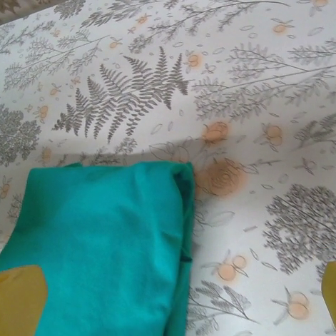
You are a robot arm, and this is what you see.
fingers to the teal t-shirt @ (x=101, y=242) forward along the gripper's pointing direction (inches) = 3
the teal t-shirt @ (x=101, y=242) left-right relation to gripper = left
